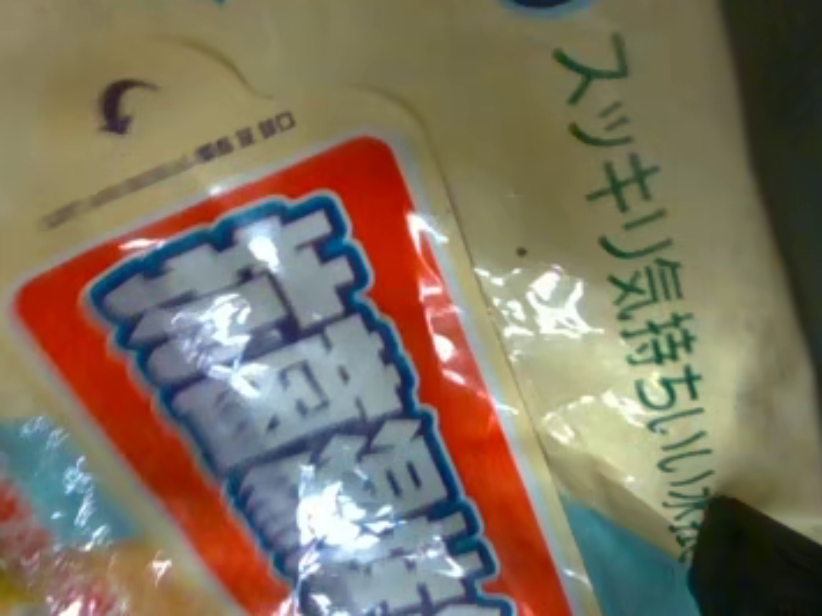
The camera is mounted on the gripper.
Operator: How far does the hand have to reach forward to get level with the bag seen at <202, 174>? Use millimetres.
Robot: 6 millimetres
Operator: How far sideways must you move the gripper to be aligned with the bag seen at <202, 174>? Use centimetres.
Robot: 1.3 centimetres to the left
